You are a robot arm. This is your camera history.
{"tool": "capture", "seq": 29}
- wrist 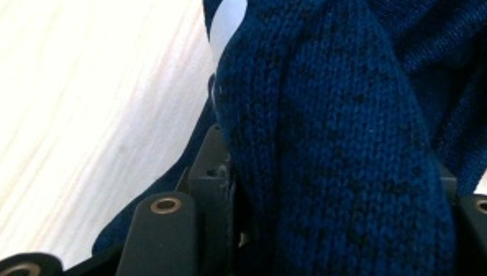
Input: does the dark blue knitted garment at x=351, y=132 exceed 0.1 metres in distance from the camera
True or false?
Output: False
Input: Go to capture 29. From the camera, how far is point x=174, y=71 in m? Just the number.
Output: 0.215
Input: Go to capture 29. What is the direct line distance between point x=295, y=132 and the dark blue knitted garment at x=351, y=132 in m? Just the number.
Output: 0.011
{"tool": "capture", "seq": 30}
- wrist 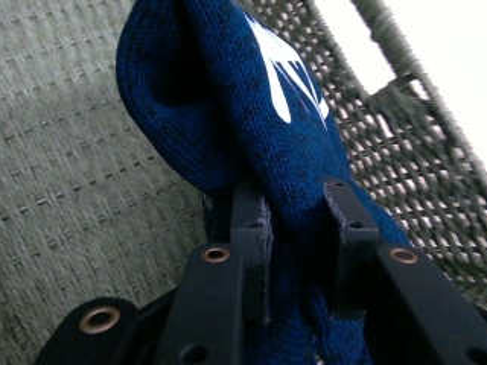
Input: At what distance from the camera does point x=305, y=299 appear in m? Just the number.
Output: 0.092
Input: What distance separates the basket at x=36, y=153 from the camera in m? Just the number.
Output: 0.224
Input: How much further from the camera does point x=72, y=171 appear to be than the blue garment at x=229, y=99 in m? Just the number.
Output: 0.137
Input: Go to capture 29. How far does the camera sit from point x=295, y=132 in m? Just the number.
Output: 0.068
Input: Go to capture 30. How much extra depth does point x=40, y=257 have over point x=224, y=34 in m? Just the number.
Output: 0.122
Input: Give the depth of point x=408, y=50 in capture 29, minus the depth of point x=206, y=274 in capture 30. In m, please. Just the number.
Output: 0.026
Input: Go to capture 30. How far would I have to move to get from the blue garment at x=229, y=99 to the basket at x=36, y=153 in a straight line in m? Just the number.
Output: 0.189
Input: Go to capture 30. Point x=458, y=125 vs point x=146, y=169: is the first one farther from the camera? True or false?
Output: False
